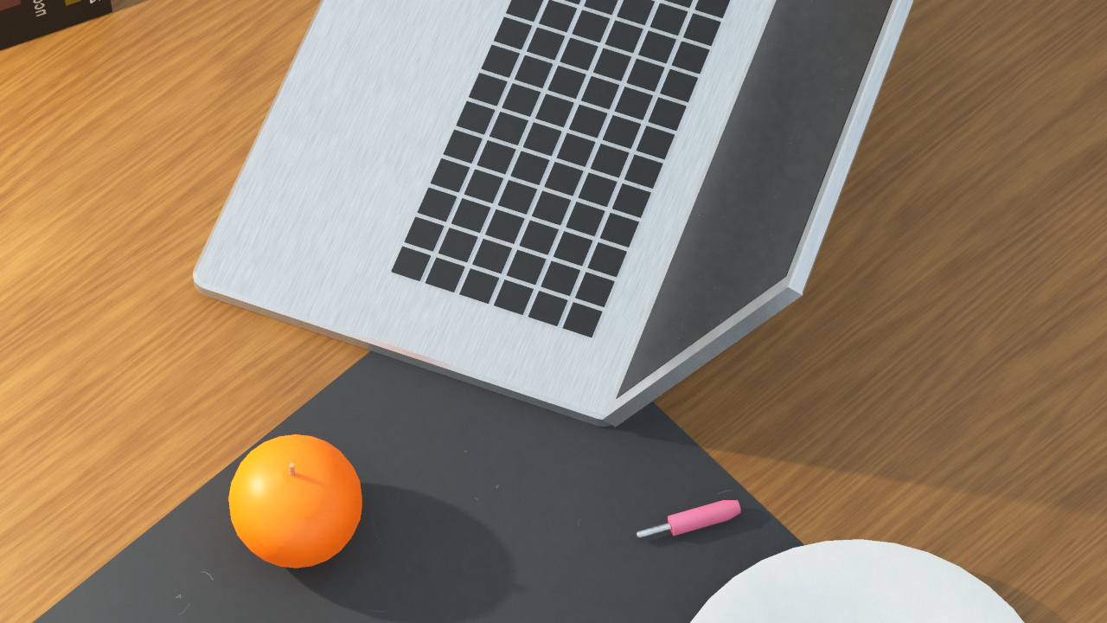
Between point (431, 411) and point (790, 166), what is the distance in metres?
0.238

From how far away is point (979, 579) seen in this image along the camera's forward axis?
1.834m

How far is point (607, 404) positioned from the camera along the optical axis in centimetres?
186.5

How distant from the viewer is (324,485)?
1791 mm

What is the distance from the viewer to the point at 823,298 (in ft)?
6.265

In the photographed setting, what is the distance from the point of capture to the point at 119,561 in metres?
1.833

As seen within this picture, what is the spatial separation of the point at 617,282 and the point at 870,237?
0.456ft

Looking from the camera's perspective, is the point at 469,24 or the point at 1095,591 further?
the point at 469,24

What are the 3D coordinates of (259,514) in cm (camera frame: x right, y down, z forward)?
(-14.4, 9.9, 178.9)

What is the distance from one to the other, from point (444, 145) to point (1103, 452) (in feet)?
1.249

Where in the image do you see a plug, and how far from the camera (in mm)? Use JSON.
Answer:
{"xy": [695, 518], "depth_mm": 1837}

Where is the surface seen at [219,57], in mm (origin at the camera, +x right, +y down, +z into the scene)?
(-181, -137, 1977)

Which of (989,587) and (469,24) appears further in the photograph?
(469,24)

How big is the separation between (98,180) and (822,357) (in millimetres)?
395

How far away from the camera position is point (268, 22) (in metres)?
1.988

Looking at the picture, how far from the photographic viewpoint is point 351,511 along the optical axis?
1801mm

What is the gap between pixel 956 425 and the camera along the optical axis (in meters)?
1.875
